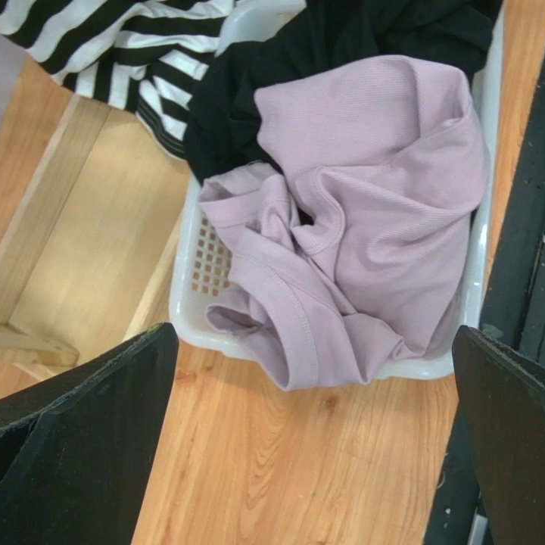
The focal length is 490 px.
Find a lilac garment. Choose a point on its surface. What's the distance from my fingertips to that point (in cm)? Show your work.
Where the fingertips would meet: pixel (314, 340), depth ≈ 14.9 cm
Lilac garment: pixel (335, 305), depth ≈ 38.3 cm
Ahead = object depth - fingertip depth = 38.3 - 14.9 = 23.4 cm
Right of the fingertips ≈ 1.5 cm
Down from the fingertips ≈ 0.3 cm
Straight-line distance = √(ahead² + right² + down²) = √(23.4² + 1.5² + 0.3²) = 23.4 cm
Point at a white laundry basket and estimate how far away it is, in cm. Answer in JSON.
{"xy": [200, 269], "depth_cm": 46.1}
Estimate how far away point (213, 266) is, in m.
0.47
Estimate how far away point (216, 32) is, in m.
0.53
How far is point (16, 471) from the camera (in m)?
0.07
